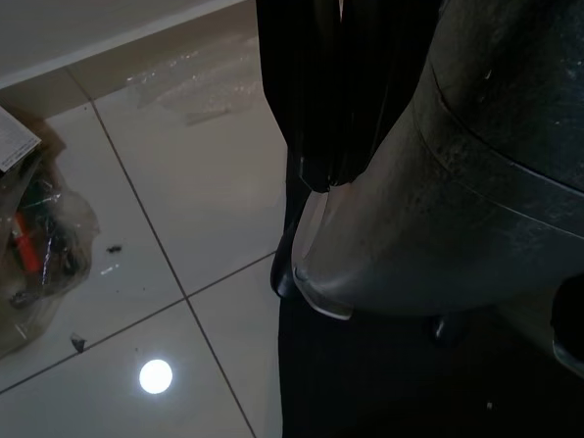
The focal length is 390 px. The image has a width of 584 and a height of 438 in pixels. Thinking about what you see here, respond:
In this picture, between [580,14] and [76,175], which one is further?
[76,175]

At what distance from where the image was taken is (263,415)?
52.9 cm

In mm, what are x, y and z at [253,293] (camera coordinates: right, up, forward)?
(-57, -111, 572)

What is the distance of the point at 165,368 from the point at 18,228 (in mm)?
275

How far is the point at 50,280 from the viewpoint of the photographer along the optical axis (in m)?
0.52

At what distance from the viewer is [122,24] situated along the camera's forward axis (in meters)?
0.50

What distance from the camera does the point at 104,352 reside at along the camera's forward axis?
52.6cm

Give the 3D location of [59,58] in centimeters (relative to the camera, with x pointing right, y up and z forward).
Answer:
(-29.8, 20.6, 49.3)

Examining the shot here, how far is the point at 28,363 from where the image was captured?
19.82 inches

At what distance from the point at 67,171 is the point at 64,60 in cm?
15.2

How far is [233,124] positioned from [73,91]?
23.1 centimetres

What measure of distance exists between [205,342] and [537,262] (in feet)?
1.66

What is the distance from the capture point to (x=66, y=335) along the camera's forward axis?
1.697ft

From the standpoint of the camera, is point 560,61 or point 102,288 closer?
point 560,61

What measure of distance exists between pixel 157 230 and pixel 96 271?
10.1 centimetres

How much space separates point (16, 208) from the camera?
52.0cm

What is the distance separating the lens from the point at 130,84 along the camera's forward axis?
58.5cm

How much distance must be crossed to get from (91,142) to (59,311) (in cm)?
24.6

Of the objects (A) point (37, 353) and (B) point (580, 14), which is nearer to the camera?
(B) point (580, 14)

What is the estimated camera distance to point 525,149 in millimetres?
91

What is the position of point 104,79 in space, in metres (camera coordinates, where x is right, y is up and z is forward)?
(-0.273, 0.203, 0.562)
